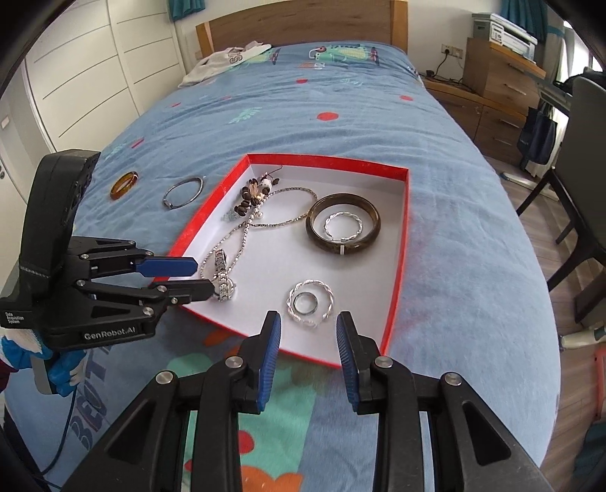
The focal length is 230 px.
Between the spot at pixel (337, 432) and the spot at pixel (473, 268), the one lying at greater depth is the spot at pixel (473, 268).
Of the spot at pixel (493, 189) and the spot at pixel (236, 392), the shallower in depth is the spot at pixel (236, 392).
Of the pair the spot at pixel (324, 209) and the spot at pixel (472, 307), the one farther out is the spot at pixel (324, 209).
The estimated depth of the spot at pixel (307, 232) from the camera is twenty-three centimetres.
